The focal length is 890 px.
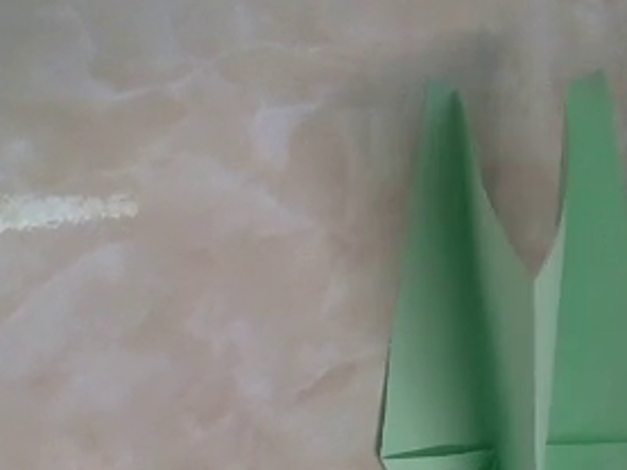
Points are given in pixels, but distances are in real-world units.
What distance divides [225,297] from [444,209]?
78 mm

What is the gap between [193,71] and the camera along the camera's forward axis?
0.182 meters

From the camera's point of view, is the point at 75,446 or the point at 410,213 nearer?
the point at 75,446

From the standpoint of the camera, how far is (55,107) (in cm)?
16.2

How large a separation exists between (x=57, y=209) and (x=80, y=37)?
3.1 centimetres

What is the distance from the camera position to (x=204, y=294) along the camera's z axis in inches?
7.39

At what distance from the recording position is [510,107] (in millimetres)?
263

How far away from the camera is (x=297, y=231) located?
206mm

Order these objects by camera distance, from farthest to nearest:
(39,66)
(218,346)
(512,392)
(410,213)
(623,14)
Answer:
(623,14) → (512,392) → (410,213) → (218,346) → (39,66)

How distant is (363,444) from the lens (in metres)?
0.227

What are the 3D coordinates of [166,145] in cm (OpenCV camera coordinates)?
(-2.9, -1.7, 17.9)

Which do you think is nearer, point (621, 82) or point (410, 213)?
point (410, 213)

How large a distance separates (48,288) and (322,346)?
0.075 m

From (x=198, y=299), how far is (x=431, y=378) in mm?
86

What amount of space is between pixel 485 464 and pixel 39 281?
0.158 meters

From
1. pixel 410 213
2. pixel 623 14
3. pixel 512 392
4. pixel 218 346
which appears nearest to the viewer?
pixel 218 346

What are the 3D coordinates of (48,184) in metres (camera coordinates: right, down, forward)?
(-0.048, -0.009, 0.161)

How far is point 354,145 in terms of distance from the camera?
218mm

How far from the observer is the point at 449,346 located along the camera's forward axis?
0.820 feet

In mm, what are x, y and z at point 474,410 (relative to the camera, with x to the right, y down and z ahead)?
(47, 52, 260)

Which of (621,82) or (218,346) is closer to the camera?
(218,346)

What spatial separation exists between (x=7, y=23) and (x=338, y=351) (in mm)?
108

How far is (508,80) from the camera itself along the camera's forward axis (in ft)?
0.858
